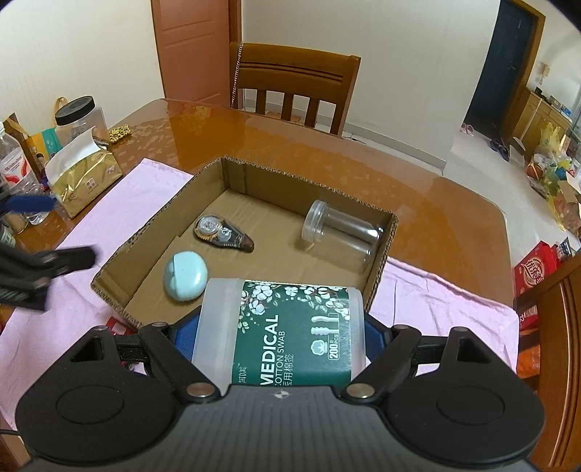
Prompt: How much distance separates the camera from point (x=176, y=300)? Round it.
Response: 29 cm

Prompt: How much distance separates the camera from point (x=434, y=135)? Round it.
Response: 164 cm

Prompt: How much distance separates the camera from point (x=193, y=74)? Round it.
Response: 152 cm

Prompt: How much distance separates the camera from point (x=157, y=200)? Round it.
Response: 40 cm

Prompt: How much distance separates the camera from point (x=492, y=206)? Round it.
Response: 44 cm

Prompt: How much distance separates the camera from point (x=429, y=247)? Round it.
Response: 37 cm

